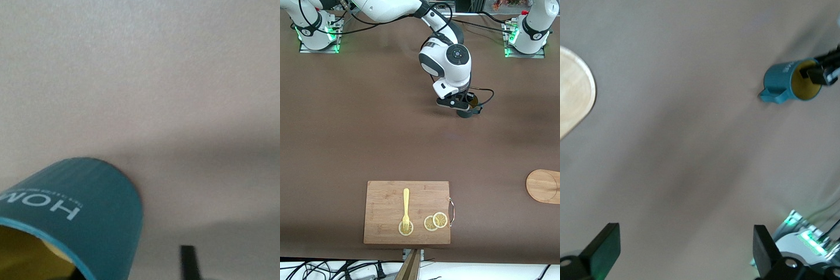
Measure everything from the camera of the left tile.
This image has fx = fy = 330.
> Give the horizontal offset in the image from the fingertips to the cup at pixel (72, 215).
left: 1.0in
